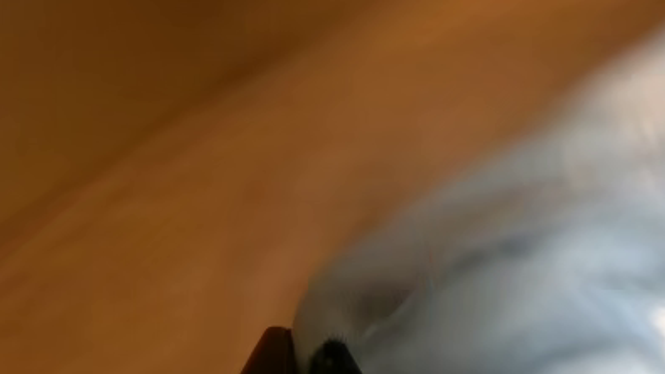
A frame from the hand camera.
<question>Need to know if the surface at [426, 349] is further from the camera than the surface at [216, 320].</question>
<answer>No.</answer>
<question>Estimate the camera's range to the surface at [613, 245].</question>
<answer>21.5cm from the camera.</answer>
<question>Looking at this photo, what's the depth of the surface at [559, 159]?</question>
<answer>Around 22.8cm.</answer>
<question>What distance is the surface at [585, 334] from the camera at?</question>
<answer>Looks like 19.3cm.</answer>
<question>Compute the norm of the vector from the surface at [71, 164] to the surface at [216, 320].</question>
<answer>Best guess: 11.3cm.</answer>
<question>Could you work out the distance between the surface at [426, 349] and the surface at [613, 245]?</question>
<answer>Close to 8.4cm.</answer>
